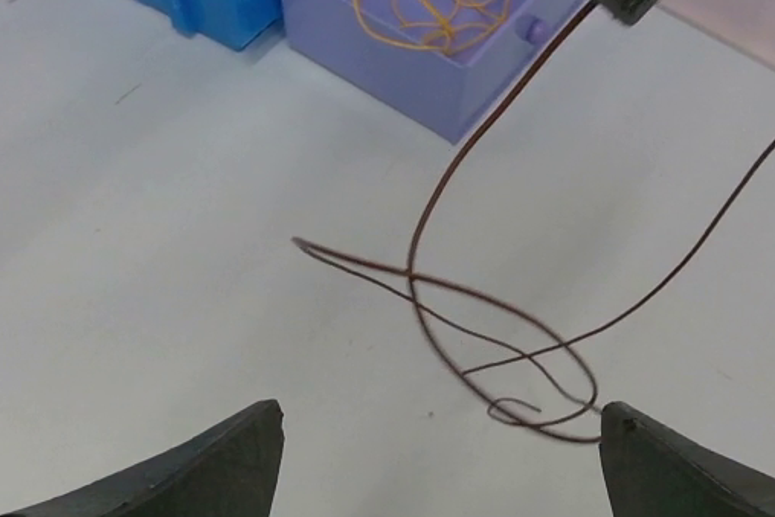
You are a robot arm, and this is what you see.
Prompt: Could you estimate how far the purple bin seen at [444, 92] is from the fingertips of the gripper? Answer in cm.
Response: approximately 34.0 cm

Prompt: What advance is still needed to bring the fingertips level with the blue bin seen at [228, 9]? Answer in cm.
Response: approximately 38.5 cm

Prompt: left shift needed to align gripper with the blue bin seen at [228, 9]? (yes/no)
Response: yes

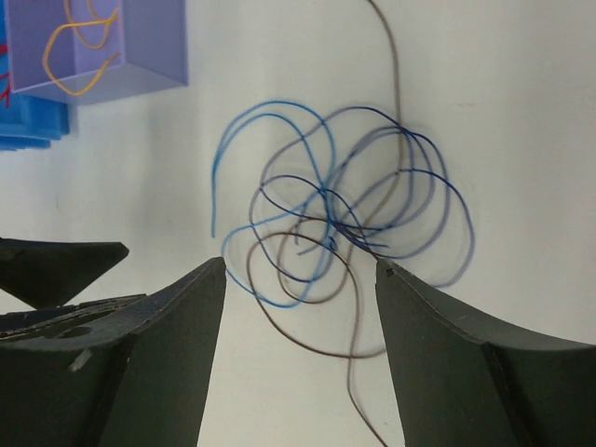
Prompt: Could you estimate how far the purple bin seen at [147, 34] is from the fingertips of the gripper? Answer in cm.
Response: approximately 28.1 cm

